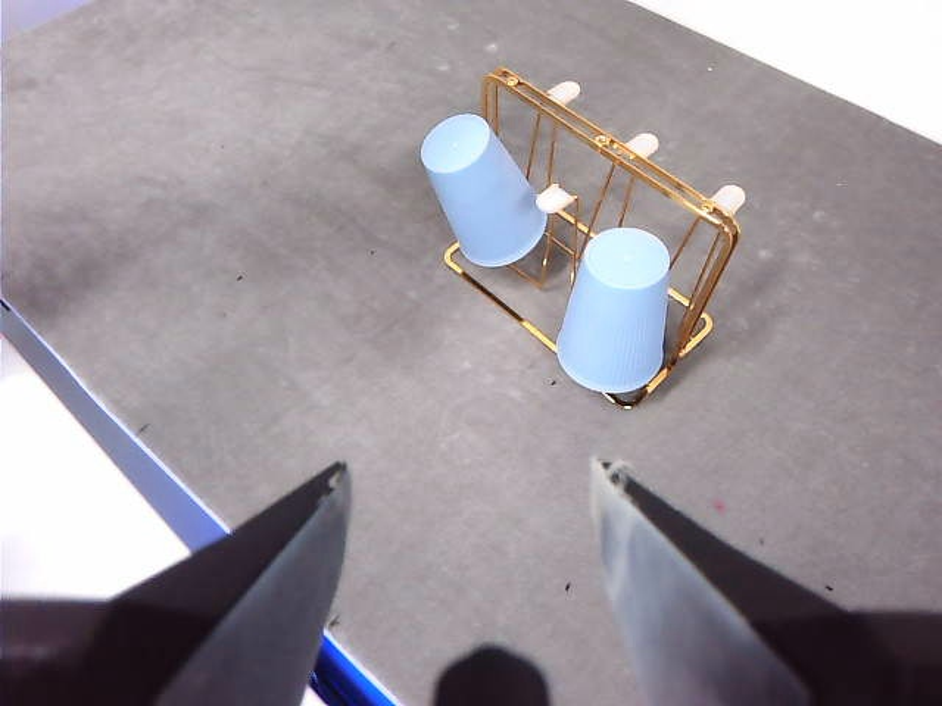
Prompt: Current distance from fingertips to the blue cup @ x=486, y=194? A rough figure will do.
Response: ~14 inches

